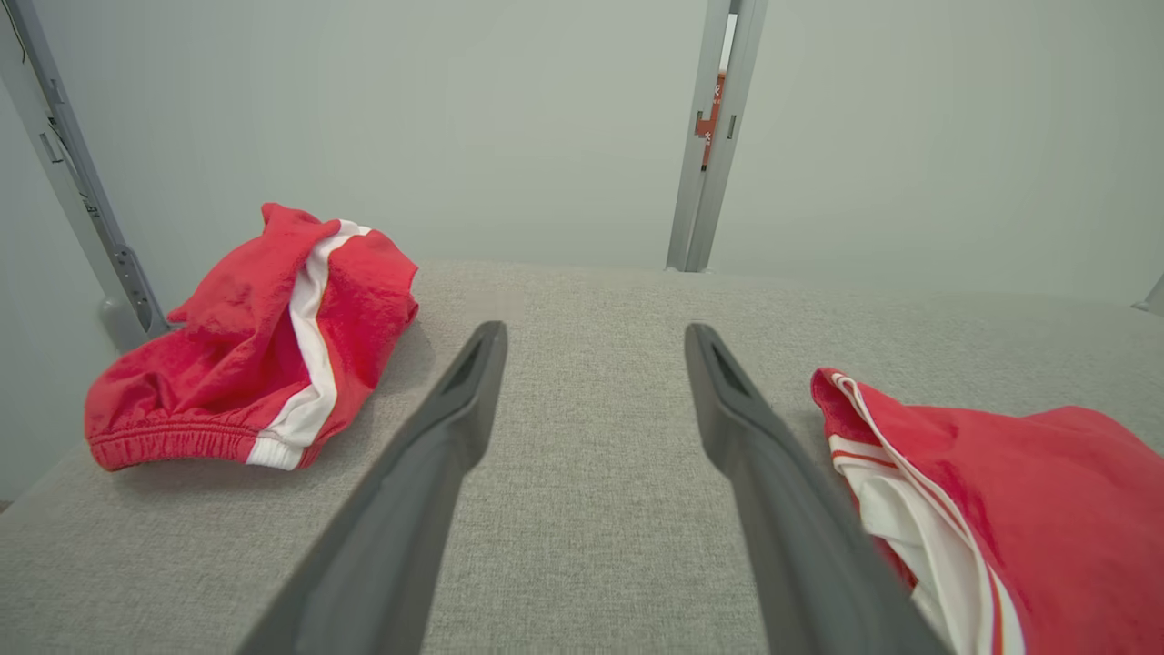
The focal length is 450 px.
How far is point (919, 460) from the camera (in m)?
0.214
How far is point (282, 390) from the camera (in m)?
0.221
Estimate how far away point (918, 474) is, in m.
0.201
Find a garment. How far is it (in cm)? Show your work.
Pixel: (244, 387)
Edge pixels: (169, 457), (382, 234)
Size in pixels = sqrt((382 - 169)^2 + (457 - 234)^2) = 308 px
Physical size ≈ 16.2 cm
Depth = focal length * physical size / size in pixels = 450 * 16.2 / 308 = 23.7 cm
